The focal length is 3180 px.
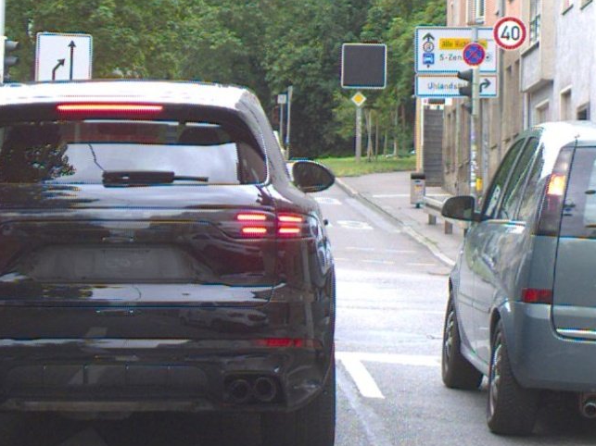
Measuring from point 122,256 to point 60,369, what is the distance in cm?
53

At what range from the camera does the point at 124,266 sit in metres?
13.2

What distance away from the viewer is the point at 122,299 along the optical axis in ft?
43.0

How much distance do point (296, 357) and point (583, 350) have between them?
2.50 meters

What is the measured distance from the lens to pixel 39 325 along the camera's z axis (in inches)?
516

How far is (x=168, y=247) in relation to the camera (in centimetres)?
1309

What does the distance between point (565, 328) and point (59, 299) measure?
10.2 ft

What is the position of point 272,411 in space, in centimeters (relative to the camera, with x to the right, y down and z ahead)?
(-11, 81, 1373)

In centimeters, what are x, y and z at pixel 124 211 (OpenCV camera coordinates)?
(-72, -5, 1317)

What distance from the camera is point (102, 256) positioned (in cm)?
1320

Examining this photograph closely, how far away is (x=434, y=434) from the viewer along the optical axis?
15.4 m

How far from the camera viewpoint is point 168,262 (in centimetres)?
1315

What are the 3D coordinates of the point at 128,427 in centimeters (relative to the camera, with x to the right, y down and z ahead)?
(-74, 88, 1381)

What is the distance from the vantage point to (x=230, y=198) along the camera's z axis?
13125mm

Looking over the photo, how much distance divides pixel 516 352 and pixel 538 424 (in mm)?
638

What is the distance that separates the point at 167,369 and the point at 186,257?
1.53 feet

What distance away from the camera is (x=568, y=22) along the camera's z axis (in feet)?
194
